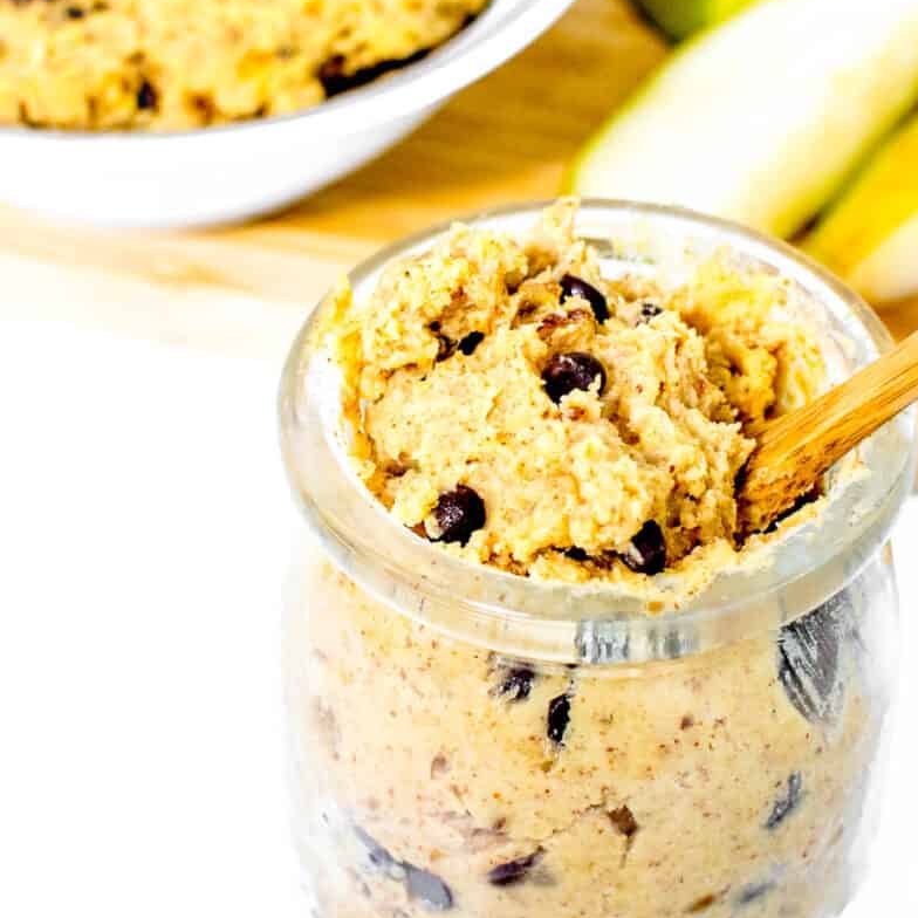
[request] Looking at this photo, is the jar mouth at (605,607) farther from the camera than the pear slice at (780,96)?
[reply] no
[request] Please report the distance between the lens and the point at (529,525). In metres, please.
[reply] 0.220 metres
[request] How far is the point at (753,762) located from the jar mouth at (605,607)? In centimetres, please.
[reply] 2.3 centimetres
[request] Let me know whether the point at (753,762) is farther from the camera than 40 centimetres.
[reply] no
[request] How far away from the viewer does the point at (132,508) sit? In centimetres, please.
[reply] 33.1 centimetres
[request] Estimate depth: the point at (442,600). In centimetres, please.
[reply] 21.9 centimetres
